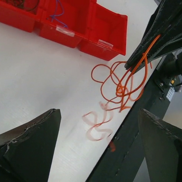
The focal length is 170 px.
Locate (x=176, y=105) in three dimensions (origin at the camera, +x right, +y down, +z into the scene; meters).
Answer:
(0.353, 0.058, 0.653)

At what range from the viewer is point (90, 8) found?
44.2 cm

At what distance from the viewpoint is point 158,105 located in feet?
1.962

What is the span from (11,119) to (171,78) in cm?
58.8

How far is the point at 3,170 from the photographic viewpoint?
2.61 inches

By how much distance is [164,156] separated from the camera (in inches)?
3.37

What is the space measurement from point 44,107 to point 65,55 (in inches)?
6.20

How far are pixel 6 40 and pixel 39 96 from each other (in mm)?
153

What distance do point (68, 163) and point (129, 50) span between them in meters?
0.421

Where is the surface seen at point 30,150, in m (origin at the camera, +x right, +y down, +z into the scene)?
(-0.033, 0.032, 0.090)

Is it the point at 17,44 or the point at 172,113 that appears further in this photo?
the point at 172,113

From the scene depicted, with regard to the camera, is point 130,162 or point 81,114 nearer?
point 81,114

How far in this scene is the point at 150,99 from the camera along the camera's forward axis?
58.3cm

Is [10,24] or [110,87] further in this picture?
[110,87]

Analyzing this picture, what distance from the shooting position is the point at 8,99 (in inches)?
14.74

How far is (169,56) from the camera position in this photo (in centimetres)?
69.1

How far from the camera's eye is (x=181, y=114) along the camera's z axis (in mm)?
652
